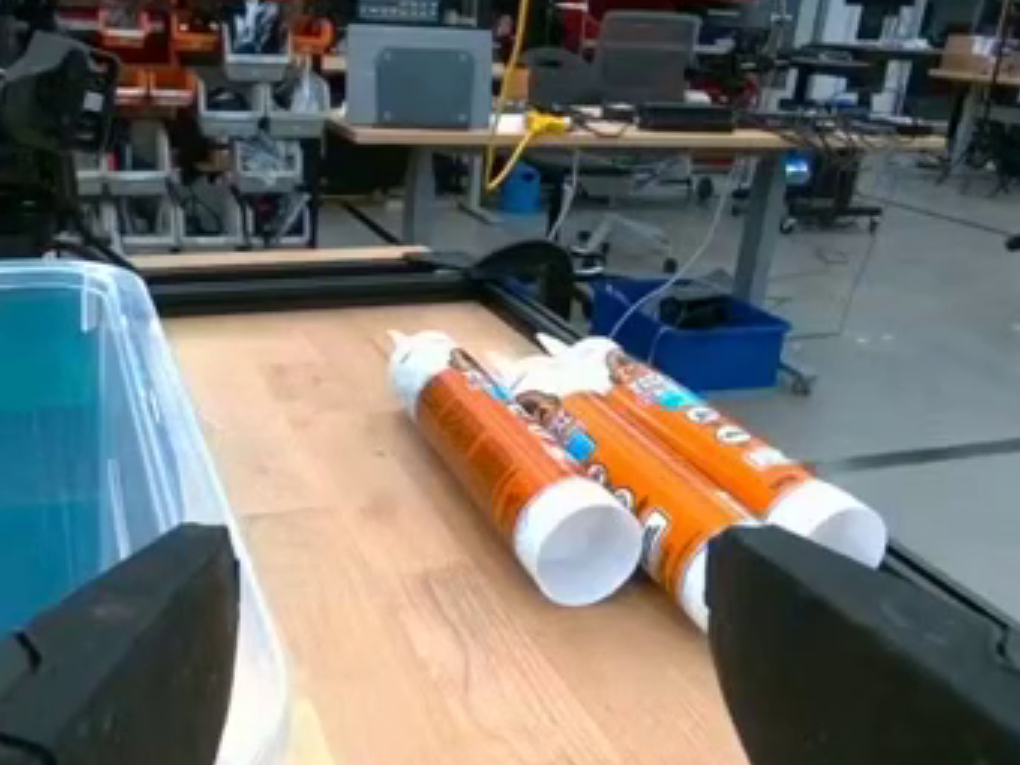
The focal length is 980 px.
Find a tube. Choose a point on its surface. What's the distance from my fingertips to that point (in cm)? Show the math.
Where the fingertips would meet: pixel (466, 547), depth ≈ 10.9 cm
Tube: pixel (568, 529), depth ≈ 40.0 cm
Ahead = object depth - fingertip depth = 40.0 - 10.9 = 29.1 cm
Right of the fingertips ≈ 7.0 cm
Down from the fingertips ≈ 4.2 cm
Distance = √(ahead² + right² + down²) = √(29.1² + 7.0² + 4.2²) = 30.2 cm
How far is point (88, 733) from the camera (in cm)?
6.4
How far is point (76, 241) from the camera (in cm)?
75.5
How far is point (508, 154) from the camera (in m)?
2.468
